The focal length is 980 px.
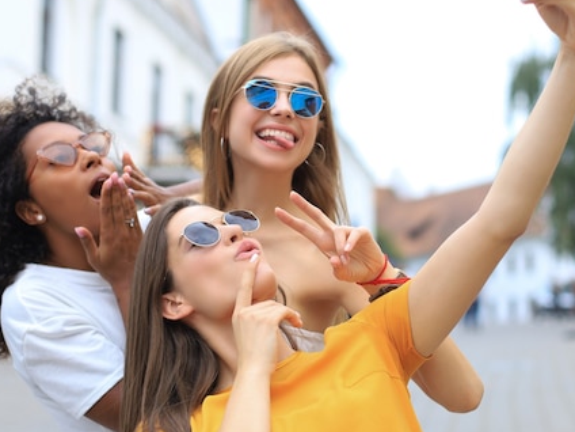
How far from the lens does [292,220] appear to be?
206 cm

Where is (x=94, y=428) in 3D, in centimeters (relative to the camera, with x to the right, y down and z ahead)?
(-45, 49, 229)

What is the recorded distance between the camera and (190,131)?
23.4 metres

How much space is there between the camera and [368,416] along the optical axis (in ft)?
6.05

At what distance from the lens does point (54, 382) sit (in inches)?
87.2

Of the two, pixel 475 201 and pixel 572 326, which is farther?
pixel 475 201

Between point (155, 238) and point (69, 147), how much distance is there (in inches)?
19.3

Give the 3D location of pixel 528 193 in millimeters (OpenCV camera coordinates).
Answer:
(444, -41, 1799)

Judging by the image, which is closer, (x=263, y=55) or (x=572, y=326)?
(x=263, y=55)

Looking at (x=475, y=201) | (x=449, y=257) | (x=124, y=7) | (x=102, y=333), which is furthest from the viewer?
(x=475, y=201)

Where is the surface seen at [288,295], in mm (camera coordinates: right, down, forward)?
(2, 181, 2240)

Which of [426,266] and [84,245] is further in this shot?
[84,245]

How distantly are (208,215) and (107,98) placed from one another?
21.9 metres

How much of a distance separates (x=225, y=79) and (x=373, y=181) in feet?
189

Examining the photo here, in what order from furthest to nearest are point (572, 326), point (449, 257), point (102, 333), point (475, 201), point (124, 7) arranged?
point (475, 201) → point (572, 326) → point (124, 7) → point (102, 333) → point (449, 257)

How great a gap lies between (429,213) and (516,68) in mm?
47371

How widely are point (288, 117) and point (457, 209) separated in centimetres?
7260

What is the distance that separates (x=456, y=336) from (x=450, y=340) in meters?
24.3

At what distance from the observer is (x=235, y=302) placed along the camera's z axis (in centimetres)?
202

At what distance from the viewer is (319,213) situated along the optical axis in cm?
204

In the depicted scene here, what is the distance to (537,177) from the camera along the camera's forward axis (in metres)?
1.80

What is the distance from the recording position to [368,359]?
1.92 m

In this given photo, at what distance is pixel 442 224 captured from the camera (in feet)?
243
